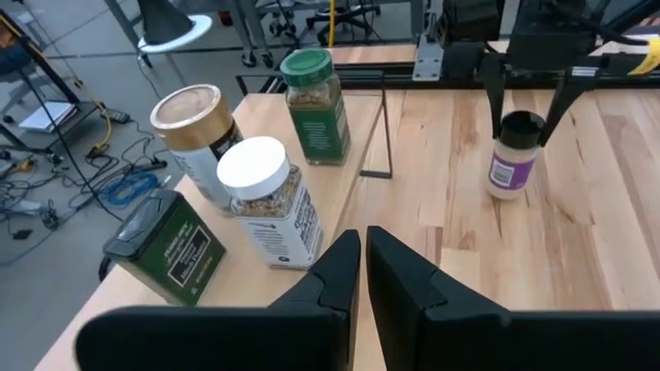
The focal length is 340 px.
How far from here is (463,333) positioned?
0.046m

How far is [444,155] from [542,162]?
13.8 cm

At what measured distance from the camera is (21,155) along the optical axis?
98.36 inches

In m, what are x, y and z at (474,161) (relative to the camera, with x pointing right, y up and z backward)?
(0.217, 0.042, -0.509)

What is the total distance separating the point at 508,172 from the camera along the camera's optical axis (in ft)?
1.346

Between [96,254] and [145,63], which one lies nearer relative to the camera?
[96,254]

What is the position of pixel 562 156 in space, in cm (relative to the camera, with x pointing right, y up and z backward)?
(33.7, 4.8, -48.6)

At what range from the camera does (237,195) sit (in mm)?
203

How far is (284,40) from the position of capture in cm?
294.3

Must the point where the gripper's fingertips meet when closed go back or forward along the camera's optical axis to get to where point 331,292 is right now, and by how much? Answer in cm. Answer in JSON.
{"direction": "back", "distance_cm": 4.5}

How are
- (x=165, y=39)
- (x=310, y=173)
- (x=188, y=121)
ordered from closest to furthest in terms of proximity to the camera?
(x=188, y=121), (x=310, y=173), (x=165, y=39)

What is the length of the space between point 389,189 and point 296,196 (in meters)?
0.298

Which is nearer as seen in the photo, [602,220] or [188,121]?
[188,121]

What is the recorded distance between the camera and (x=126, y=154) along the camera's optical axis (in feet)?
7.417

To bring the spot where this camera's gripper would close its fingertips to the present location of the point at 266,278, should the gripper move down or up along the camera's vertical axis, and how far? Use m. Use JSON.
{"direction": "down", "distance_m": 0.054}

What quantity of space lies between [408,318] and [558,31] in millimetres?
322

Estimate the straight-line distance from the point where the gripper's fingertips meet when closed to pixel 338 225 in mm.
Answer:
193

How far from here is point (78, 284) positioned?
1585 mm

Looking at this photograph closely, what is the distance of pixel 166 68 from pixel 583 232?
347.7cm

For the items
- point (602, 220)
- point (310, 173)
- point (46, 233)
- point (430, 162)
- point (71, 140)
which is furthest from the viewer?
point (71, 140)

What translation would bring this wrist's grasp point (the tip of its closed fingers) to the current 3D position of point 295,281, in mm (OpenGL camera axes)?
(-40, -55, -156)

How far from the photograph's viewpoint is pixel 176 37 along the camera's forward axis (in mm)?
1670

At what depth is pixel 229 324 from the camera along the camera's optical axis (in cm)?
3.4

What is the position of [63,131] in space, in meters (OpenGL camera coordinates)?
(-1.959, 0.417, -2.401)

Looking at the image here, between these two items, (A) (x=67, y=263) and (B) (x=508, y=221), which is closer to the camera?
(B) (x=508, y=221)

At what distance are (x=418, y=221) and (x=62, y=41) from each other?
4683 mm

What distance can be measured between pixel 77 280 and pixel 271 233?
6.139 ft
